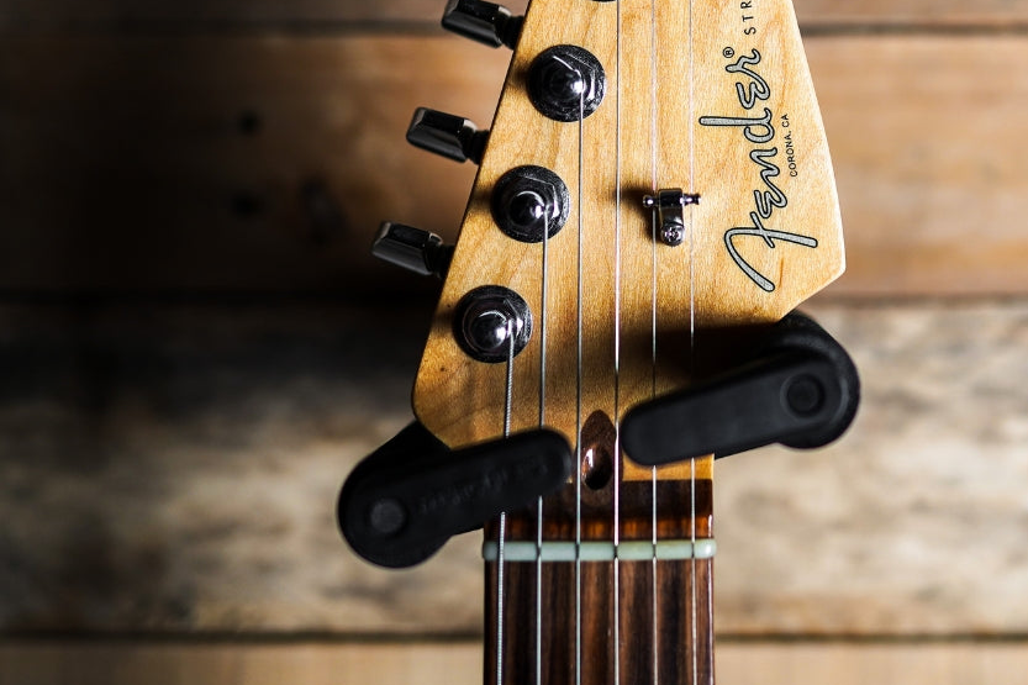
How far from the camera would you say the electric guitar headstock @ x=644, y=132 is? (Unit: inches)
Approximately 13.1 in
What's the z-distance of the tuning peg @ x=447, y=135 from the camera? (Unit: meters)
Approximately 0.333 m
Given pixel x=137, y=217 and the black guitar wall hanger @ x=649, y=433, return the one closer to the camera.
The black guitar wall hanger @ x=649, y=433
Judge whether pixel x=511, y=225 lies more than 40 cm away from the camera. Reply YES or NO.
NO
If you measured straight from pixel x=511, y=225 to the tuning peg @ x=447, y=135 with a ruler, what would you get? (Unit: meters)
Approximately 0.022 m
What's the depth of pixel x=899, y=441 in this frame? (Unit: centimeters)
Approximately 41.2 cm
